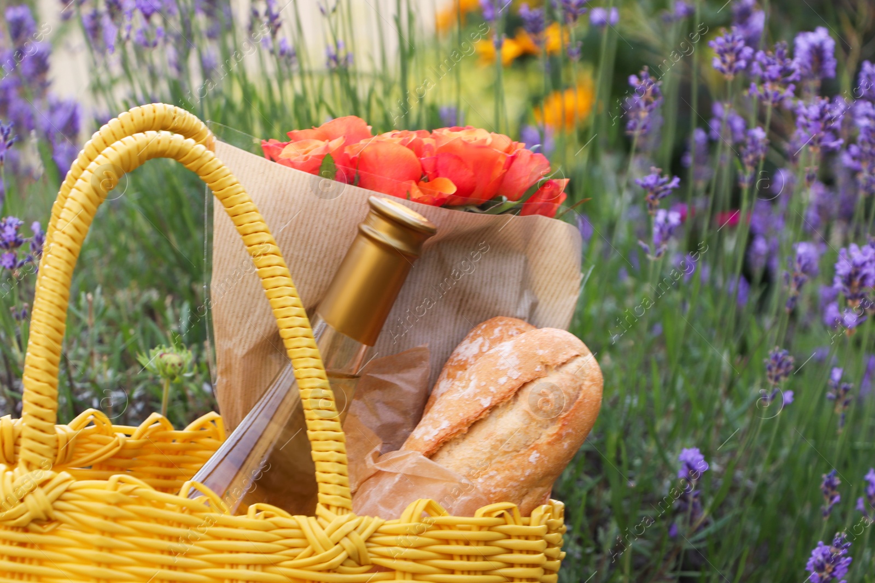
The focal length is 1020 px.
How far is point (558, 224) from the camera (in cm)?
52.3
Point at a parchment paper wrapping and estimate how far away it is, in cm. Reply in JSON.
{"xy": [428, 294], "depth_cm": 52.5}
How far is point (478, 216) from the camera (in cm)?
50.0
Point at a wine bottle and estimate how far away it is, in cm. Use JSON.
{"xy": [342, 354], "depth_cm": 48.8}
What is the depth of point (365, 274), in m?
0.461
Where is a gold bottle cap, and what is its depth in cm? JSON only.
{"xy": [374, 270], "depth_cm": 45.9}
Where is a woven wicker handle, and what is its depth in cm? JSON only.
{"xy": [256, 240], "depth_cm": 44.9}
